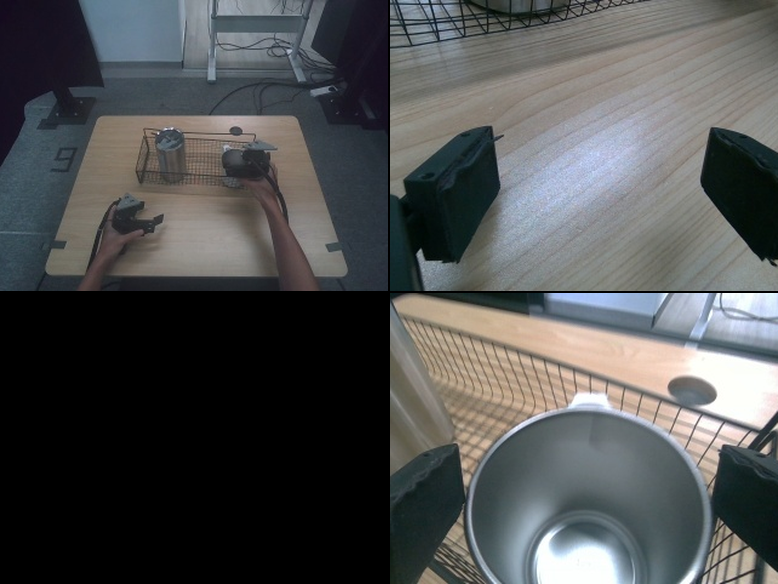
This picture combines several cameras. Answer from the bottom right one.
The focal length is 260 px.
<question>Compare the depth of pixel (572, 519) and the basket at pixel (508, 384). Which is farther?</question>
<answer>basket at pixel (508, 384)</answer>
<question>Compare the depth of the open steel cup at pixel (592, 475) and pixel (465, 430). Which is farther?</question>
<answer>pixel (465, 430)</answer>
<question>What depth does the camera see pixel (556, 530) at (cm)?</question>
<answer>12.7</answer>
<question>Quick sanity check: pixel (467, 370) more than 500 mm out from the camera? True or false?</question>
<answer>false</answer>
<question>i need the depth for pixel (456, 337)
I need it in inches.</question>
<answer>14.8</answer>
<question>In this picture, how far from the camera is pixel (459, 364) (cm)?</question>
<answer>33.0</answer>
